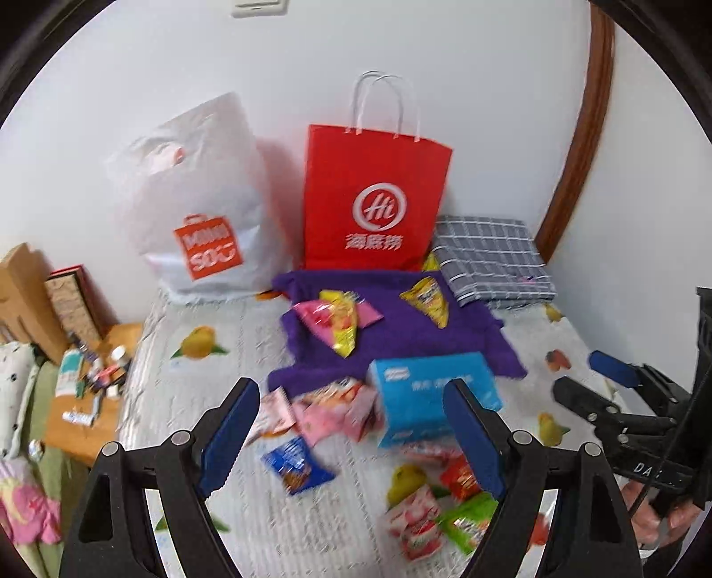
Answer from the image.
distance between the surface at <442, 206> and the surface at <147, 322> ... 63.1 centimeters
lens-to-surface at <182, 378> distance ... 30.7 centimeters
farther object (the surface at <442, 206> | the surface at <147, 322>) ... the surface at <442, 206>
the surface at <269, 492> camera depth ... 22.9 centimeters
